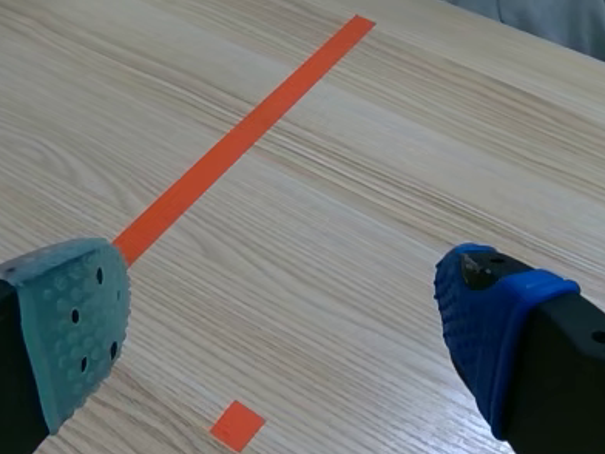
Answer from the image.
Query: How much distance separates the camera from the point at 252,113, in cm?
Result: 43.0
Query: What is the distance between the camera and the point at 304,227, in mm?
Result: 368
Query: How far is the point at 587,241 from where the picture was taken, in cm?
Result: 36.5
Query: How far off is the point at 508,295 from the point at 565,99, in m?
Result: 0.396
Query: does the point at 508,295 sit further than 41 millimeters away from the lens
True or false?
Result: True
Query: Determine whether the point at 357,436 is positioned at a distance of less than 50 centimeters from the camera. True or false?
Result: True
